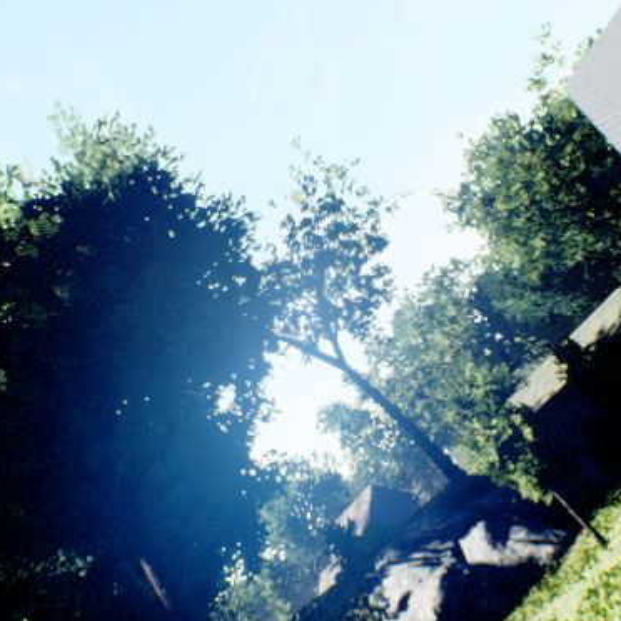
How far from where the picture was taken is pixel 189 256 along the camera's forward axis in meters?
26.8

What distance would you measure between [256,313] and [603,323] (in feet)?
90.4

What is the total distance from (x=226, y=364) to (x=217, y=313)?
888 cm

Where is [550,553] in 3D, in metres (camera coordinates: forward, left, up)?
(13.83, -6.23, -6.36)

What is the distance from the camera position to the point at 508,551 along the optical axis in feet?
46.6

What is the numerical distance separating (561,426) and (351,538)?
115 ft

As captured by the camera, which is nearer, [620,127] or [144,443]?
[620,127]

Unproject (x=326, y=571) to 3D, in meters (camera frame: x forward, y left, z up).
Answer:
(79.38, -2.26, -39.16)

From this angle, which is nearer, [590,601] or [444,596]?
[590,601]

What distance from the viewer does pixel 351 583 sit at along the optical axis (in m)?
17.9

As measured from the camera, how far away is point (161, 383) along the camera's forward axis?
1027 inches

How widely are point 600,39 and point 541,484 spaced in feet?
34.0

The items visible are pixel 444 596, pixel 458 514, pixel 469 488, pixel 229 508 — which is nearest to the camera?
pixel 444 596

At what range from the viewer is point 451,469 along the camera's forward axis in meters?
24.6

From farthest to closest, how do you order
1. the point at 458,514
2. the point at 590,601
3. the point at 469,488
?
the point at 469,488 > the point at 458,514 > the point at 590,601

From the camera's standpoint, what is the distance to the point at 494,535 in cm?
1459

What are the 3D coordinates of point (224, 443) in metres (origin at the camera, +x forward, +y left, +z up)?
(39.83, 6.47, -9.98)

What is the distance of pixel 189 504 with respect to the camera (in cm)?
3845

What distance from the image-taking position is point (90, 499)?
110 feet

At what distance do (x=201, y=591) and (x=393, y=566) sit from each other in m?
31.6

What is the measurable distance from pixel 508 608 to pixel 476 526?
2.34 meters

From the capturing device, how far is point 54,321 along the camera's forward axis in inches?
813
